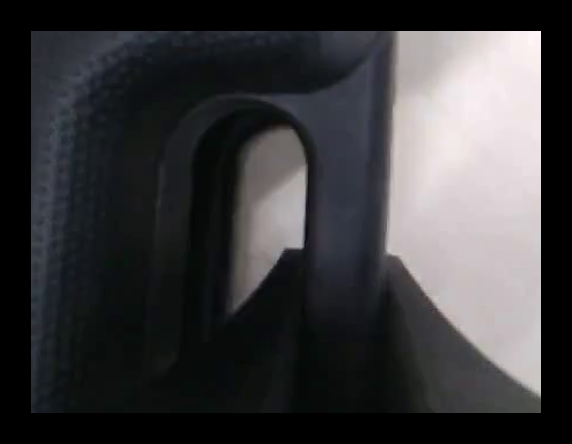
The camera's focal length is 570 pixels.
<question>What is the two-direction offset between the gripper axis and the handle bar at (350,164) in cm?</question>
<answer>About 0 centimeters to the right and 4 centimeters up.</answer>
